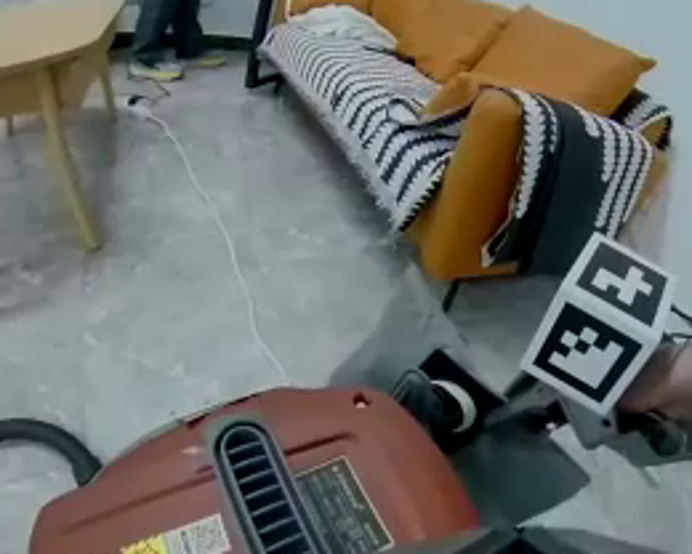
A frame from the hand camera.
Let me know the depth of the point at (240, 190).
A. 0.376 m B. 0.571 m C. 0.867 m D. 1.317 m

D

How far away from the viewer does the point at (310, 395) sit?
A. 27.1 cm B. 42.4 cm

A

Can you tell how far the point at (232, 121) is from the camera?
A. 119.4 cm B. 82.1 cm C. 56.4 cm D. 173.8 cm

D

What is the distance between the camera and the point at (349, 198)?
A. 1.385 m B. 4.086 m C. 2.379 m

A

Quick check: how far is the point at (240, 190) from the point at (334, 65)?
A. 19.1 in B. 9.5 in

A

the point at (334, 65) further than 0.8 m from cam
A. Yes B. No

A

